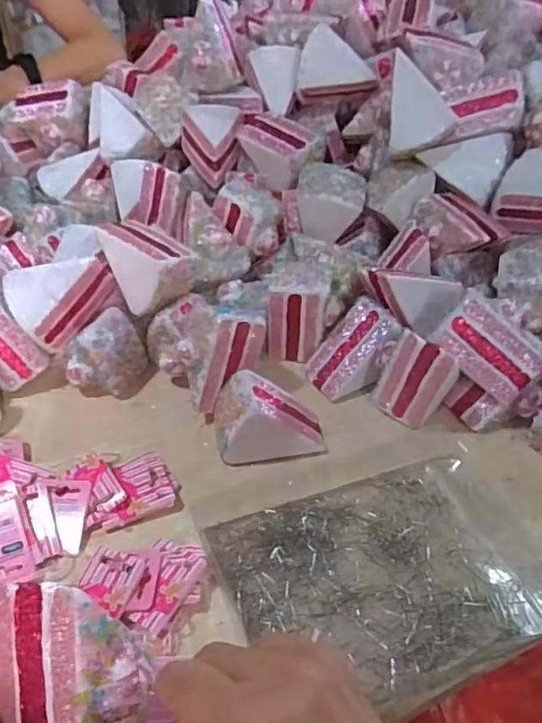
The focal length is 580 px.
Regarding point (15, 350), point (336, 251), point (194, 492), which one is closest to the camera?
point (194, 492)

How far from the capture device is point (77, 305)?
532 mm

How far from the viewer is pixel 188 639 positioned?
0.368 meters

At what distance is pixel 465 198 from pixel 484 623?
0.454 metres

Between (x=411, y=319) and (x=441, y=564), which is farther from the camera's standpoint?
(x=411, y=319)

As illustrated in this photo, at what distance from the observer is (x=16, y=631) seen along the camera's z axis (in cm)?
22.7

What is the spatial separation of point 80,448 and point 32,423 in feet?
0.182

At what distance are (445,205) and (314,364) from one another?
0.226m

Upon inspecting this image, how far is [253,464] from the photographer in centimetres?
48.7

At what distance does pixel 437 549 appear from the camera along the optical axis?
42.7 centimetres

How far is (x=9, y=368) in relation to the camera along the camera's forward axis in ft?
1.730

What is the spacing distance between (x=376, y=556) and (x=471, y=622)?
7.9cm

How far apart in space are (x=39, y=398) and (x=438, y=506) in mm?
375

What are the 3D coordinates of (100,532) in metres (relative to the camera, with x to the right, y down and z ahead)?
(-0.133, 0.135, 0.427)

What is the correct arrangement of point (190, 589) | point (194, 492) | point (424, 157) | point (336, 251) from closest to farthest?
point (190, 589) < point (194, 492) < point (336, 251) < point (424, 157)

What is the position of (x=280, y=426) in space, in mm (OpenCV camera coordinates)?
(7, 56, 463)

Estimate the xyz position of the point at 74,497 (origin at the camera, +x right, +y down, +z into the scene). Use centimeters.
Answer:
(-15.7, 11.0, 43.9)

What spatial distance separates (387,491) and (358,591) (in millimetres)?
100

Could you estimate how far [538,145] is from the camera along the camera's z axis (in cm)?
66.0

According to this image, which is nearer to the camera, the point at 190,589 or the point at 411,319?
the point at 190,589

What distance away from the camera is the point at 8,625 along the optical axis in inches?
9.01

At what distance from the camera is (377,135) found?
0.720 m

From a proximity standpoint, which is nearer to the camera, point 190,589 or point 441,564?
point 190,589
